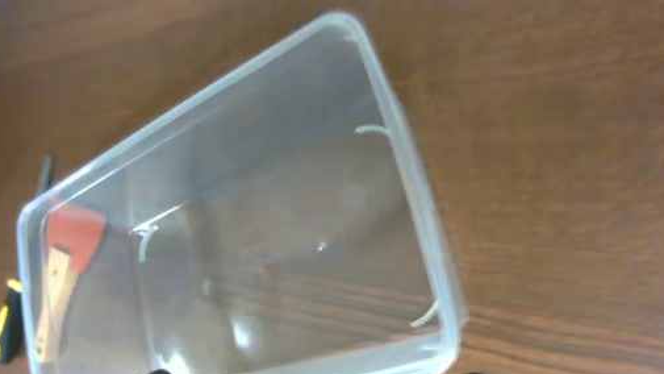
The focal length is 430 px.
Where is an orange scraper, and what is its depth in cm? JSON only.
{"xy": [75, 228], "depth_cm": 46.0}
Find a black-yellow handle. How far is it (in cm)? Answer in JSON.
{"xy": [4, 343], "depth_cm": 49.5}
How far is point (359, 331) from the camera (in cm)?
30.6
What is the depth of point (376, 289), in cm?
30.2
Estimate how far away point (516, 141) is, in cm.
26.6
